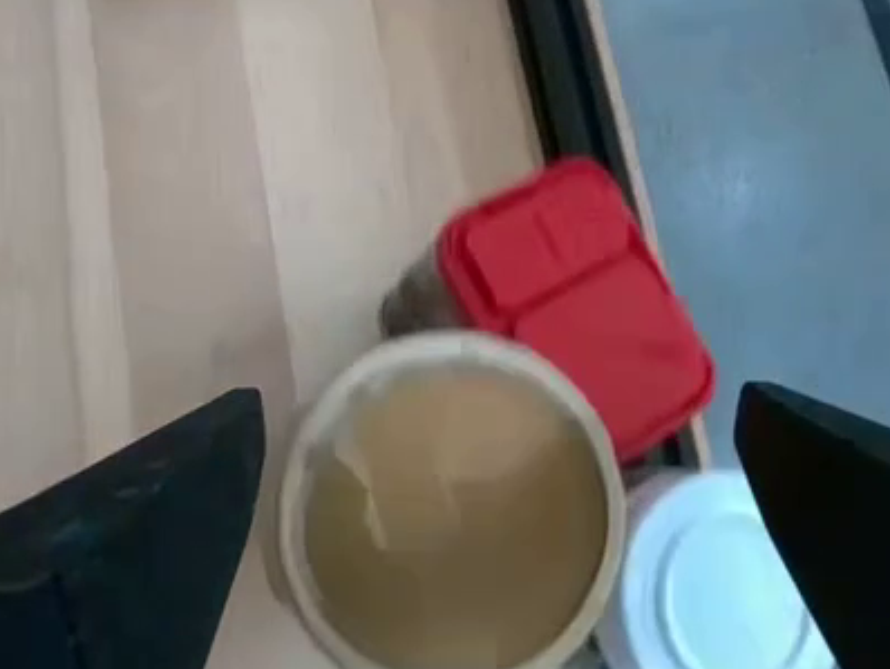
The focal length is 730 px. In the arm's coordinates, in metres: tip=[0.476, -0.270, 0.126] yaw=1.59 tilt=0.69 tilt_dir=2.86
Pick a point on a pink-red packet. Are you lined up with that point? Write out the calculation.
Pink-red packet: at (571, 316)
Spot straight below the gripper: (467, 441)
Offset right in the image ~ 0.031 m
Offset up in the image ~ 0.030 m
Image right, in the arm's axes = (cos(yaw), sin(yaw)) = (cos(1.59), sin(1.59)) = (-0.019, 1.000)
Image up, in the arm's axes = (-sin(yaw), cos(yaw)) = (-1.000, -0.019)
Move = offset right * image right + offset up * image up = 0.031 * (-0.019, 1.000) + 0.030 * (-1.000, -0.019) = (-0.031, 0.030) m
New position = tip + move = (0.476, -0.270) + (-0.031, 0.030) = (0.445, -0.240) m
Length of the move = sqrt((-0.031)**2 + 0.030**2) = 0.043 m
Lined up (within 0.02 m)? 0.043 >= 0.02, so no
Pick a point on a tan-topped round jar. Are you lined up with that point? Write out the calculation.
Tan-topped round jar: at (455, 495)
Spot straight below the gripper: (467, 441)
Offset right in the image ~ -0.002 m
Offset up in the image ~ -0.009 m
Image right, in the arm's axes = (cos(yaw), sin(yaw)) = (cos(1.59), sin(1.59)) = (-0.019, 1.000)
Image up, in the arm's axes = (-sin(yaw), cos(yaw)) = (-1.000, -0.019)
Move = offset right * image right + offset up * image up = -0.002 * (-0.019, 1.000) + (-0.009) * (-1.000, -0.019) = (0.009, -0.002) m
New position = tip + move = (0.476, -0.270) + (0.009, -0.002) = (0.485, -0.272) m
Length of the move = sqrt(0.009**2 + (-0.002)**2) = 0.009 m
Lined up (within 0.02 m)? 0.009 < 0.02, so yes
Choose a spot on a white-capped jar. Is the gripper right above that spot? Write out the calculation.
White-capped jar: at (716, 607)
Spot straight below the gripper: (467, 441)
Offset right in the image ~ 0.046 m
Offset up in the image ~ -0.028 m
Image right, in the arm's axes = (cos(yaw), sin(yaw)) = (cos(1.59), sin(1.59)) = (-0.019, 1.000)
Image up, in the arm's axes = (-sin(yaw), cos(yaw)) = (-1.000, -0.019)
Move = offset right * image right + offset up * image up = 0.046 * (-0.019, 1.000) + (-0.028) * (-1.000, -0.019) = (0.027, 0.047) m
New position = tip + move = (0.476, -0.270) + (0.027, 0.047) = (0.503, -0.223) m
Length of the move = sqrt(0.027**2 + 0.047**2) = 0.054 m
Lined up (within 0.02 m)? 0.054 >= 0.02, so no
